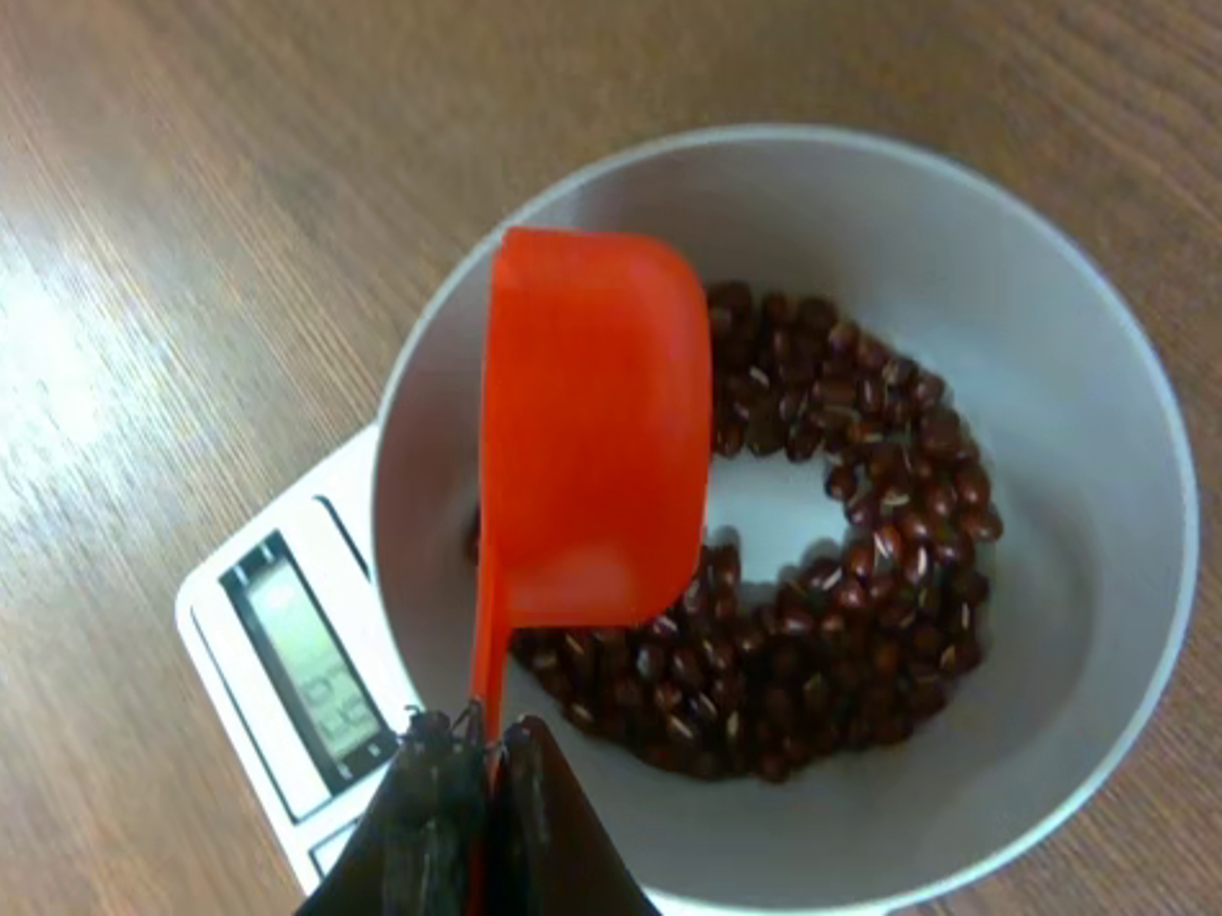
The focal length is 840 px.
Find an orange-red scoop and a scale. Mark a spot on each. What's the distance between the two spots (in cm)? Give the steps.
Orange-red scoop: pixel (595, 423), depth ≈ 10.6 cm
Scale: pixel (281, 621), depth ≈ 22.0 cm
Difference across the image ≈ 8.4 cm
Depth difference = 22.0 - 10.6 = 11.4 cm
Total distance = sqrt(difference across the image^2 + depth difference^2) = sqrt(8.4^2 + 11.4^2) = 14.2 cm
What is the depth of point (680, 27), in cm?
23.7
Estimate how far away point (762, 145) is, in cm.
13.5
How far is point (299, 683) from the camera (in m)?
0.217
